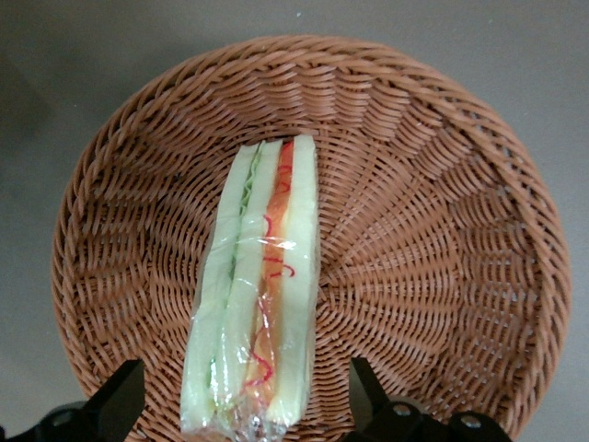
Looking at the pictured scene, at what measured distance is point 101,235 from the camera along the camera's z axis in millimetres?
219

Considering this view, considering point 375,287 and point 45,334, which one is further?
point 45,334

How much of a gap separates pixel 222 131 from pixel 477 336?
20.3 centimetres

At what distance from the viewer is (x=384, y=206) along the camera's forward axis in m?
0.224

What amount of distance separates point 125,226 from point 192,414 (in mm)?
139

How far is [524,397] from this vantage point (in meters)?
0.199

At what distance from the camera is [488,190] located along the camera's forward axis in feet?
0.641

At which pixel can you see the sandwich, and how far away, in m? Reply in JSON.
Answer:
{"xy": [259, 286], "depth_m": 0.147}

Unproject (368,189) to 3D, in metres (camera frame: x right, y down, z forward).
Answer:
(0.044, -0.023, 0.221)

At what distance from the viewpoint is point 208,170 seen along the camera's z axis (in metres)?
0.229

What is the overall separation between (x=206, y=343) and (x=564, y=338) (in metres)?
0.186

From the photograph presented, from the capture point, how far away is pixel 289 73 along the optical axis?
18.9cm

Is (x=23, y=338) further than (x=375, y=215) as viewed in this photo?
Yes

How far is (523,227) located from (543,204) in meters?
0.015

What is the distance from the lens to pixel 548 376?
19.4 centimetres

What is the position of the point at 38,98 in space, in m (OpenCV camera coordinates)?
(-0.179, -0.087, 0.245)

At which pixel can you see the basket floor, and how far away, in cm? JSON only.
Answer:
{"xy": [433, 231], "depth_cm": 22.7}

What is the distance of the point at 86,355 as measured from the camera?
0.222m

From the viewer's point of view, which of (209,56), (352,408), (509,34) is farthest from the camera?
(509,34)
